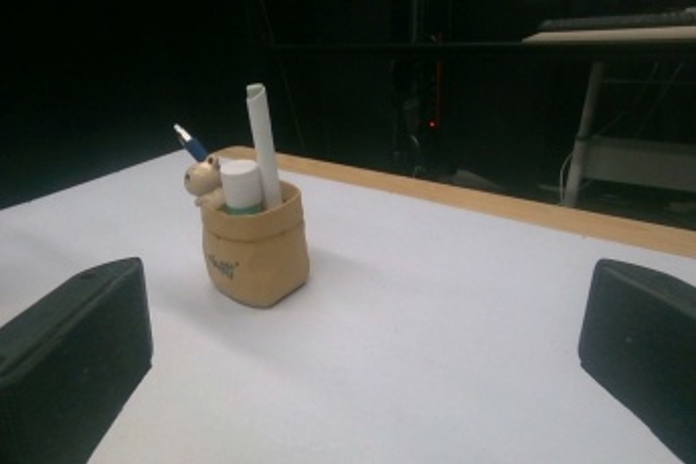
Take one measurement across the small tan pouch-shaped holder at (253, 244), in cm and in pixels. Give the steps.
Actual size: about 7.4 cm
Edge pixels: (206, 253), (304, 241)
Apparent size = sqrt((304 - 206)^2 + (253 - 241)^2) = 99 px
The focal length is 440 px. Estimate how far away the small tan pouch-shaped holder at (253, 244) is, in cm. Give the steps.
Depth = focal length * actual size / apparent size = 440 * 7.4 / 99 = 32.9 cm
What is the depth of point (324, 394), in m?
0.252
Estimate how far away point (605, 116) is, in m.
1.598
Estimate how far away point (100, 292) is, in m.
0.069
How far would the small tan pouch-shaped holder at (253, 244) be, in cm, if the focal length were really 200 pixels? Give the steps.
Depth = focal length * actual size / apparent size = 200 * 7.4 / 99 = 14.9 cm
